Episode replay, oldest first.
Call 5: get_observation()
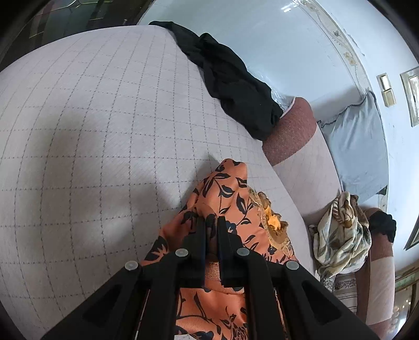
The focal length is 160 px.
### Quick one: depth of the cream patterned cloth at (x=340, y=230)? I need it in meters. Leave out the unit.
0.471

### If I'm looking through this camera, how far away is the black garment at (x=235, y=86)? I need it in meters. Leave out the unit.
0.322

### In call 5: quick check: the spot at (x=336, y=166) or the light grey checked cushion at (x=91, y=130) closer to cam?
light grey checked cushion at (x=91, y=130)

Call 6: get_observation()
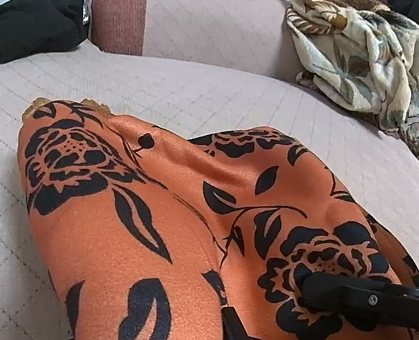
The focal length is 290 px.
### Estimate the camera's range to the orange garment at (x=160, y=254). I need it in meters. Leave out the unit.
0.096

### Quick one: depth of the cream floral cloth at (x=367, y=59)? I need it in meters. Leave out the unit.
0.542

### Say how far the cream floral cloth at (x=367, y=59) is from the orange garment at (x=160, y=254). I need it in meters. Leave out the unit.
0.651

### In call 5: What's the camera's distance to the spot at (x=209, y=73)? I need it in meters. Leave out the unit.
0.336

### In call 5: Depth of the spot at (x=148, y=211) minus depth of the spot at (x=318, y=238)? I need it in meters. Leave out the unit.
-0.352

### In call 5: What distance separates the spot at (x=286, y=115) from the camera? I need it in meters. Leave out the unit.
0.461

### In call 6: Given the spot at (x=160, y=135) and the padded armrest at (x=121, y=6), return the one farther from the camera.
padded armrest at (x=121, y=6)

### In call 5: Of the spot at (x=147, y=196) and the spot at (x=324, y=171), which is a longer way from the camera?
spot at (x=324, y=171)

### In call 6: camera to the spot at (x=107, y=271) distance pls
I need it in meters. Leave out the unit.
0.083

